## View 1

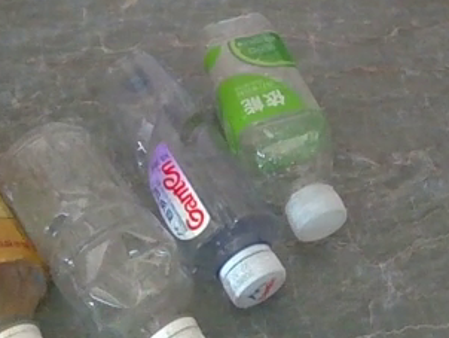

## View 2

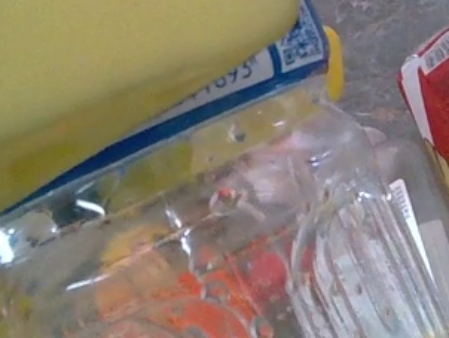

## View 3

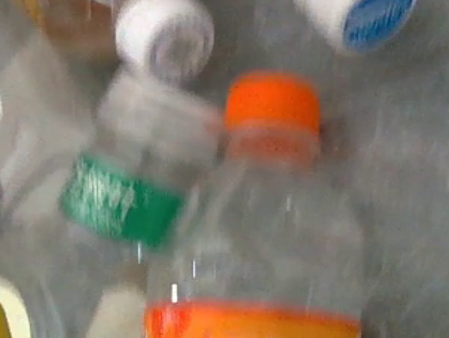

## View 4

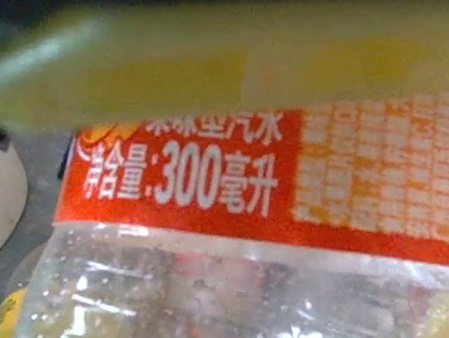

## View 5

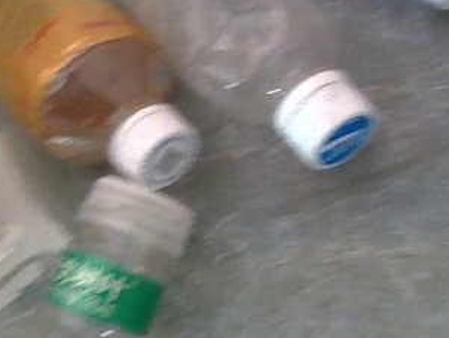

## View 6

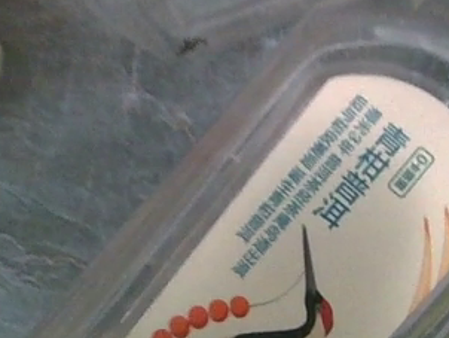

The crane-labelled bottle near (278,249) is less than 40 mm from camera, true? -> no
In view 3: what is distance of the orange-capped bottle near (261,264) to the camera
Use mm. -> 149 mm.
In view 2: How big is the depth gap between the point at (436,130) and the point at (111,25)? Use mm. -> 247 mm behind.
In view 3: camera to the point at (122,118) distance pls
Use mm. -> 184 mm from the camera.
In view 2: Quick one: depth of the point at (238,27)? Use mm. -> 48 mm from the camera.
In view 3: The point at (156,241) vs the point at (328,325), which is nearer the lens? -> The nearer one is the point at (328,325).
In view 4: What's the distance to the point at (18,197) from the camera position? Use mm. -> 512 mm or so.
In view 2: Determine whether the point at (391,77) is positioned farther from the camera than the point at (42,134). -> yes
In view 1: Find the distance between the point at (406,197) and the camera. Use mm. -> Depth: 365 mm.
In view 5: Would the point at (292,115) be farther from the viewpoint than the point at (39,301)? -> no
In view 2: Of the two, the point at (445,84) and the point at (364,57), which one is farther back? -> The point at (364,57), I'd say.
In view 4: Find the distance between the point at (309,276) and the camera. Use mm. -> About 54 mm from the camera.
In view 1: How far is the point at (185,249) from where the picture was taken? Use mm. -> Close to 316 mm.
